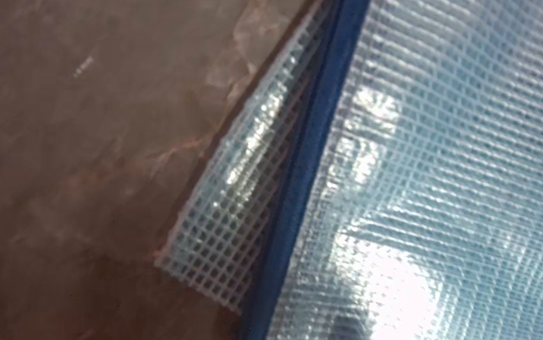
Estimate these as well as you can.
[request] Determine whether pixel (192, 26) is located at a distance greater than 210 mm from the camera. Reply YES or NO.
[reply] NO.
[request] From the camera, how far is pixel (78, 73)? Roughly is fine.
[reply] 81 mm.
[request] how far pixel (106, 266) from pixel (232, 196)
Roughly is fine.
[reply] 37 mm.
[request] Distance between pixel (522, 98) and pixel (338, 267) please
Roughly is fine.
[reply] 69 mm.
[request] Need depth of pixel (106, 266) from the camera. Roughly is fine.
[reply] 87 mm.
